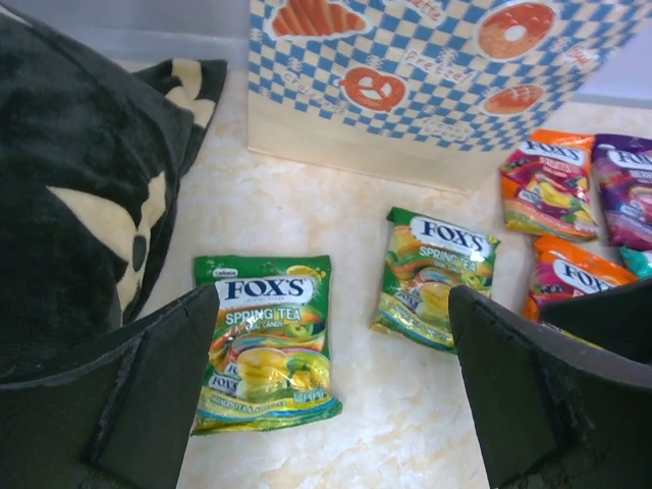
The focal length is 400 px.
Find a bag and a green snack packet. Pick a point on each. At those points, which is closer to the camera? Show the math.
Bag: pixel (420, 92), depth: about 31.3 cm
Green snack packet: pixel (633, 262), depth: about 48.0 cm
Comparison: 31.3 < 48.0
Answer: bag
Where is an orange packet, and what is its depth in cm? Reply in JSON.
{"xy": [544, 175], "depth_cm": 49.5}
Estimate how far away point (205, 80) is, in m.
0.463
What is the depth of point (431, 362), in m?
0.420
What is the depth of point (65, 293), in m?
0.243
